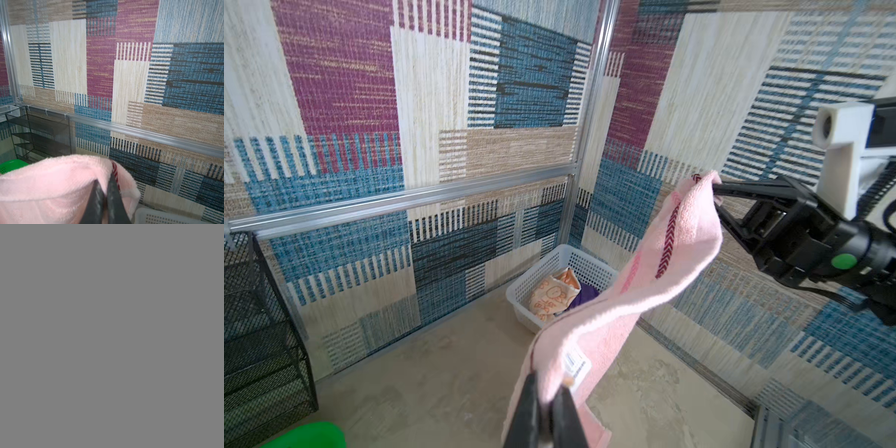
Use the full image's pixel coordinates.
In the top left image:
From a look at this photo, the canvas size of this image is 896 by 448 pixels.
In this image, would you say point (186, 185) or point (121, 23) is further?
point (186, 185)

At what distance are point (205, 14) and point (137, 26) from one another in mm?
202

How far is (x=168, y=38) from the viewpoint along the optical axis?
444mm

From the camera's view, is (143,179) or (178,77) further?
(143,179)

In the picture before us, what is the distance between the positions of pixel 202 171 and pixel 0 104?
1.083 meters

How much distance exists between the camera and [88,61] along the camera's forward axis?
560mm

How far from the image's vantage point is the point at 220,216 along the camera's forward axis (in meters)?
0.578

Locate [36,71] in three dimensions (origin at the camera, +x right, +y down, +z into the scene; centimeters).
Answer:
(-42.1, -21.0, 67.6)

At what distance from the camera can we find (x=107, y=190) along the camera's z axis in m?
0.076

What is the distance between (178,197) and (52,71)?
2.797 feet

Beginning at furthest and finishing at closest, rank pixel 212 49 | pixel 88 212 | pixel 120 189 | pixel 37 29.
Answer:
1. pixel 37 29
2. pixel 212 49
3. pixel 120 189
4. pixel 88 212

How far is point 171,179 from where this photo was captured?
2.003 ft

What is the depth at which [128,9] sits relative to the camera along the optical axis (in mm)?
451

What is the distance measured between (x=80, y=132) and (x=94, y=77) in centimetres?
30.5

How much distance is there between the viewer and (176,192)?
0.621m

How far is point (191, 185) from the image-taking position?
0.588 metres

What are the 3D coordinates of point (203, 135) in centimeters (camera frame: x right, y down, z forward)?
(35.1, 8.6, 51.1)
